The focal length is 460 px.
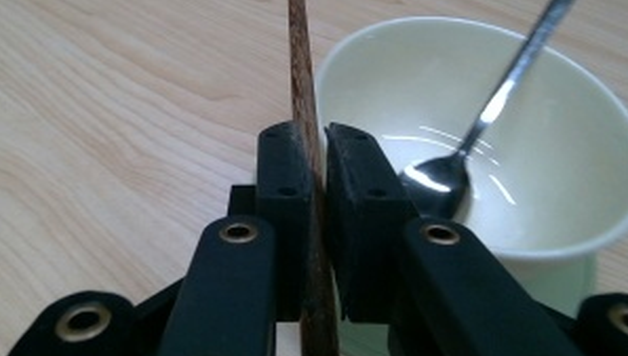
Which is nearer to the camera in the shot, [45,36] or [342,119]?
[342,119]

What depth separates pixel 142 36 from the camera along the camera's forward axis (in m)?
0.293

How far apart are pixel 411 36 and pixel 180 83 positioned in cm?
13.9

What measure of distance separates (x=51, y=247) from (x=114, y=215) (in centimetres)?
3.0

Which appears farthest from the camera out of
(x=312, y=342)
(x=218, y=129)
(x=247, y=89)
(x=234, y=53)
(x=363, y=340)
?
(x=234, y=53)

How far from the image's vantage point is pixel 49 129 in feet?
0.778

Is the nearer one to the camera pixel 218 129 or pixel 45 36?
pixel 218 129

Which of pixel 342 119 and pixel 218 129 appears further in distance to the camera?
pixel 218 129

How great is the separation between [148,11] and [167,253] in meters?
0.195

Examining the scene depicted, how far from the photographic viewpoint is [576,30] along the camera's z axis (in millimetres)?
342

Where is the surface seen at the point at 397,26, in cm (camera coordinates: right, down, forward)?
(3.7, -6.8, 20.5)

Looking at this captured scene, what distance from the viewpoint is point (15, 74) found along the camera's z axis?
0.856 feet

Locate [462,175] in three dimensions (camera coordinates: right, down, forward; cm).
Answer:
(6.3, -0.1, 20.2)

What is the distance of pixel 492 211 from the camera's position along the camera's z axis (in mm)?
223

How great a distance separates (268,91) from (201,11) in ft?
0.320

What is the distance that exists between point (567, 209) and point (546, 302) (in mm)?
41

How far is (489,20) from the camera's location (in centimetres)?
34.1

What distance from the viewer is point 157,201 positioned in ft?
0.714

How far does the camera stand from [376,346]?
0.601ft

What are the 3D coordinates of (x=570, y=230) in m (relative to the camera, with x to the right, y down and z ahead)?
(0.096, 0.020, 0.183)

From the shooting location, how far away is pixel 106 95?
25.8cm

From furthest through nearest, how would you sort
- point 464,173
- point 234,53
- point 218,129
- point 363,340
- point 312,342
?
1. point 234,53
2. point 218,129
3. point 464,173
4. point 363,340
5. point 312,342

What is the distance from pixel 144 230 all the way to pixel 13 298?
0.191 ft
